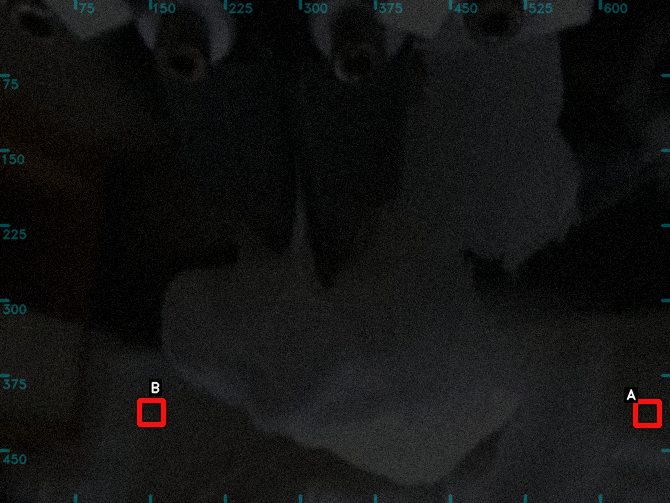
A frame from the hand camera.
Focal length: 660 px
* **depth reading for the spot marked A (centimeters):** 67.8
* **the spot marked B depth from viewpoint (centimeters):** 105.2
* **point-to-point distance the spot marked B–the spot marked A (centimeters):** 71.6
